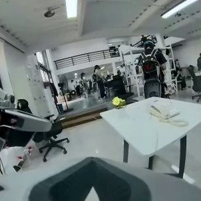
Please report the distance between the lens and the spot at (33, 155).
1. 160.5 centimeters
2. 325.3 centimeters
1
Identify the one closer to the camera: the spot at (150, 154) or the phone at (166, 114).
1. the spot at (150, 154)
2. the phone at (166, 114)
1
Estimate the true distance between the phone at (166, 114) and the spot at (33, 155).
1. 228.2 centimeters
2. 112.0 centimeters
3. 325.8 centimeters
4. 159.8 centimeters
1
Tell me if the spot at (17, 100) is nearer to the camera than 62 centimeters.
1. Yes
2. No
2
